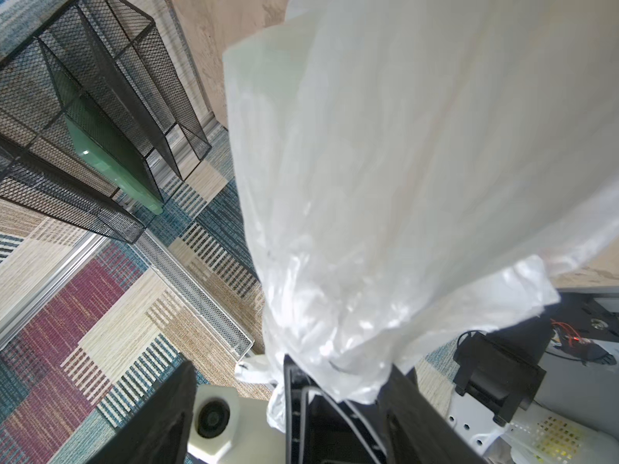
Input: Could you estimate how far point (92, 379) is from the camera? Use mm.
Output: 604 millimeters
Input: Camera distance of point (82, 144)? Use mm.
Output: 343 millimeters
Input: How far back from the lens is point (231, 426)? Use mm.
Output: 158 millimeters
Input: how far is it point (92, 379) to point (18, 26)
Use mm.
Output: 686 millimeters
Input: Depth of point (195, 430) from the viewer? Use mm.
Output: 154 millimeters
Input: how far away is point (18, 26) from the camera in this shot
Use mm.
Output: 324 millimeters
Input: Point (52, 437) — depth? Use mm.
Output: 568 millimeters
